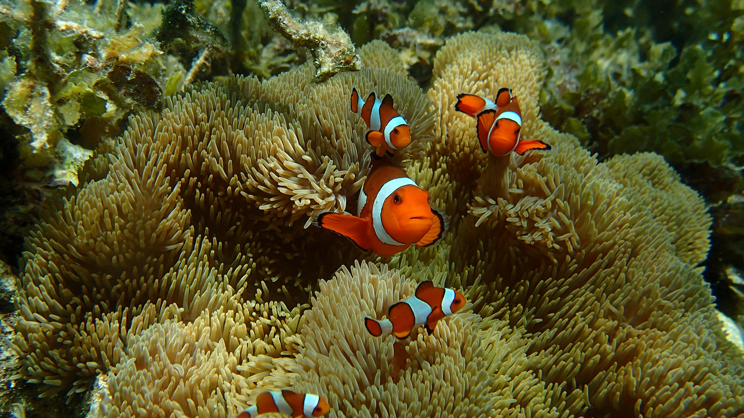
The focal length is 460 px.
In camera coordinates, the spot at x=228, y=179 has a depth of 0.235 m.
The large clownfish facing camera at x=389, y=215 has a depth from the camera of 0.201 m.
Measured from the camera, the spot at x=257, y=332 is 0.226 m away.
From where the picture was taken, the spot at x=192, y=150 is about 0.238 m away.
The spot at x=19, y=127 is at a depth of 0.209 m.
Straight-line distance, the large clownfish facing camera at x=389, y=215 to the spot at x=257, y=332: 0.090 m.
